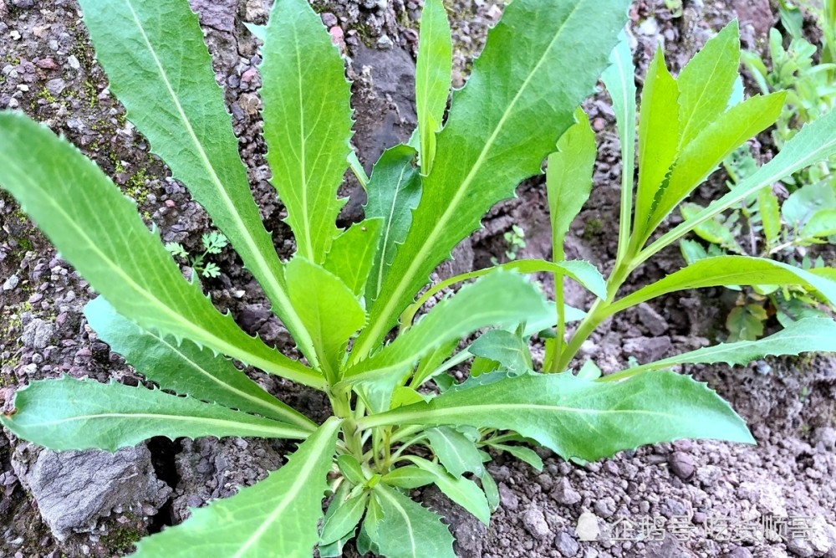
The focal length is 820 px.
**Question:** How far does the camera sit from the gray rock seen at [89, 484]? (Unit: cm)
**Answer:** 32.3

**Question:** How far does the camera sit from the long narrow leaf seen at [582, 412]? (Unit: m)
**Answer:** 0.293

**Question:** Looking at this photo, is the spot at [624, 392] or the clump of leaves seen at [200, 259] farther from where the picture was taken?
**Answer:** clump of leaves seen at [200, 259]

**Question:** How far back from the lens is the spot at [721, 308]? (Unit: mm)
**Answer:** 470

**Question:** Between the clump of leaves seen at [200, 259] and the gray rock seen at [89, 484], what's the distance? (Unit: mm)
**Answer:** 109

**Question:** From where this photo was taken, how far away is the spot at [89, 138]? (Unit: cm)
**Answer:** 37.9

